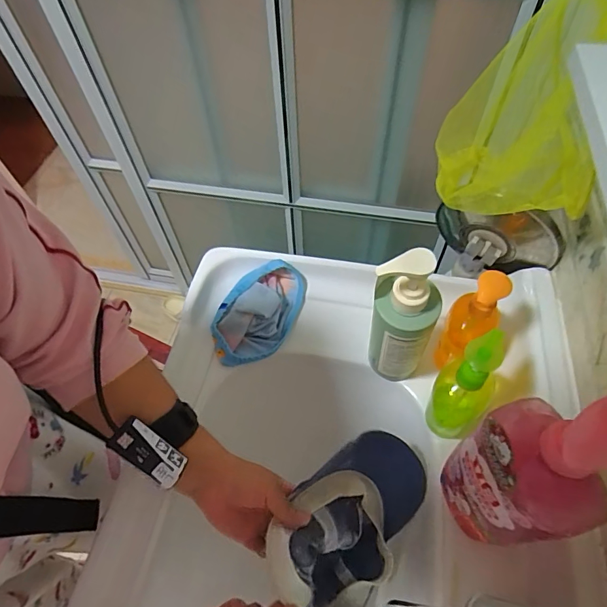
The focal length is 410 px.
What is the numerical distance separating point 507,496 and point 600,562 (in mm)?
229

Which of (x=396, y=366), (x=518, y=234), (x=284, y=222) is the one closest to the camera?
(x=396, y=366)

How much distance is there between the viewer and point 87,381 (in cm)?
37.9

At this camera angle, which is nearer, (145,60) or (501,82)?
(501,82)

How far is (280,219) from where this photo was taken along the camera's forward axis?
3.510ft

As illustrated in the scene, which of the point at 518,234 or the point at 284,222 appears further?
the point at 284,222

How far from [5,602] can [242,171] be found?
86.2 cm

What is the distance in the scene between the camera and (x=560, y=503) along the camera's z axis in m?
0.296

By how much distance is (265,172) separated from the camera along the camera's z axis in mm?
981

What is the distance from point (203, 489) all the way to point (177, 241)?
939 mm

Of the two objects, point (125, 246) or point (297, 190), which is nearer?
point (297, 190)

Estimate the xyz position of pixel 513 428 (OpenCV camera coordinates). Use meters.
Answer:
(0.162, 0.097, 0.320)

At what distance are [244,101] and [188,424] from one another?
693 millimetres

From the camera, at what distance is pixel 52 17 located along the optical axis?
747 millimetres

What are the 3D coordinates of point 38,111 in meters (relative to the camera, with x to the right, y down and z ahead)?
(-0.634, -0.460, 0.994)

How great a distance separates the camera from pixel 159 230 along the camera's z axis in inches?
48.01

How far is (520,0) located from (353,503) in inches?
29.12

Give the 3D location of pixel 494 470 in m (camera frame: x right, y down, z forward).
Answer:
(0.148, 0.129, 0.321)

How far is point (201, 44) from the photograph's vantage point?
0.764 m

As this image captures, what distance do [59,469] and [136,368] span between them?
7.18 inches

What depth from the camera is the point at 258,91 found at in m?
0.822

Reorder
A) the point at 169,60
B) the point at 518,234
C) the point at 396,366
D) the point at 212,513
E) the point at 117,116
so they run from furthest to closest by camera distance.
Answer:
the point at 117,116 > the point at 169,60 > the point at 518,234 > the point at 396,366 > the point at 212,513

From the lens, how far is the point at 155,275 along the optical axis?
1.489m
